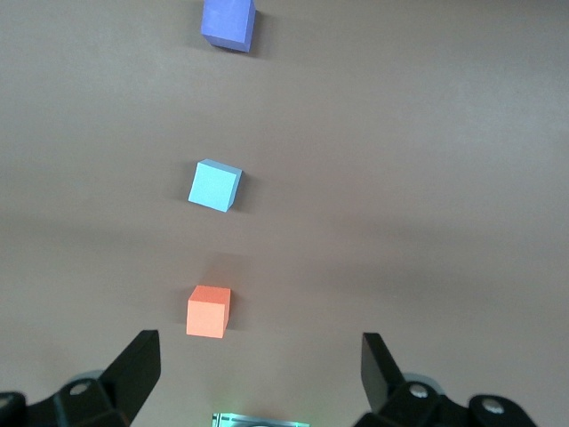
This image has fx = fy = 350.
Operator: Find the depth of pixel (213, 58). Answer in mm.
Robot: 517 mm.
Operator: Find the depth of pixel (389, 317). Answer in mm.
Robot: 624 mm.
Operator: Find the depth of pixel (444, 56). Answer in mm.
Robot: 517 mm.
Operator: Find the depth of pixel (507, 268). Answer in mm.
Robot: 601 mm.
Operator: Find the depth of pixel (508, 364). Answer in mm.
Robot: 649 mm.
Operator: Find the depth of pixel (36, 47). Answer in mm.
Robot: 512 mm.
